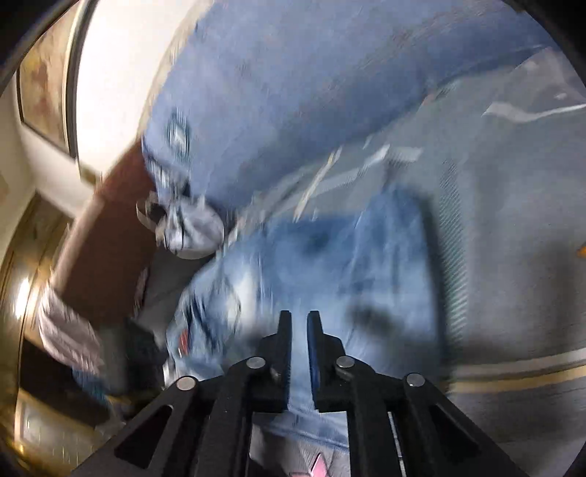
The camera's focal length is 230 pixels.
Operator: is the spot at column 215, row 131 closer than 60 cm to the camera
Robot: Yes.
